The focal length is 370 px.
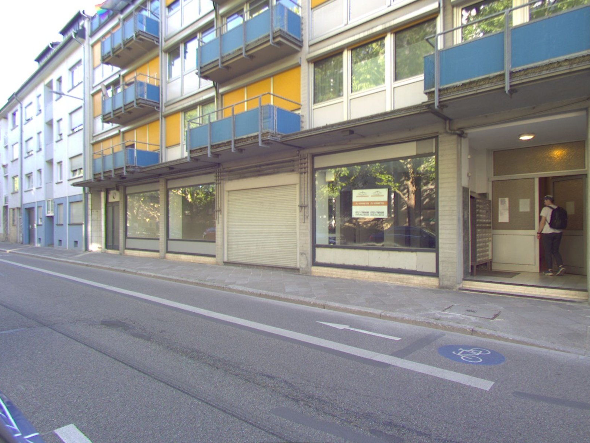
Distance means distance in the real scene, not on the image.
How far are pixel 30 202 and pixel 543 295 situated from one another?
34519 millimetres

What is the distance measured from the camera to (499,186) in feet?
31.0

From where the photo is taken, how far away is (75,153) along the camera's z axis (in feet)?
74.3

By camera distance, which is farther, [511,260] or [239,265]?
[239,265]

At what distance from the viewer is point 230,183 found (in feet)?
42.2

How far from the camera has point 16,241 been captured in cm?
3283

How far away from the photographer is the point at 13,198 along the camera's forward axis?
33.7m

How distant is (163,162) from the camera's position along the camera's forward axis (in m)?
13.8

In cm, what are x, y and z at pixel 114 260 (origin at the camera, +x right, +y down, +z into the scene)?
(-823, 170, 1673)

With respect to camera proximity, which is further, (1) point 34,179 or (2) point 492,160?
(1) point 34,179

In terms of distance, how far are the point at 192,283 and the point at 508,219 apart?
331 inches

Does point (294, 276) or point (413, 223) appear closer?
point (294, 276)

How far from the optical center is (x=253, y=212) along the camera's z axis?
1216cm

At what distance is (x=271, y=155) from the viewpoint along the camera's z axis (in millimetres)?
11381

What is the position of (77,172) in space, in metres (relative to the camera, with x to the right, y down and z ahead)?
(-13.48, -2.93, 22.79)

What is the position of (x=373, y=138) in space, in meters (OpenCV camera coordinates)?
(1.95, -1.99, 9.07)

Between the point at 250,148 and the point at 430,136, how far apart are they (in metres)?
4.81

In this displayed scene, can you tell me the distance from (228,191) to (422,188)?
28.1 feet

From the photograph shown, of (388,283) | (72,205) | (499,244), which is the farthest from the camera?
(72,205)

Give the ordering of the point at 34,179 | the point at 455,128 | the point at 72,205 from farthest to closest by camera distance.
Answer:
1. the point at 34,179
2. the point at 72,205
3. the point at 455,128

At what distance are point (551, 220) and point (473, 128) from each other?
2908 millimetres

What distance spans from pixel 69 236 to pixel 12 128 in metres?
18.6

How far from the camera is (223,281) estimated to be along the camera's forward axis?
32.7 ft
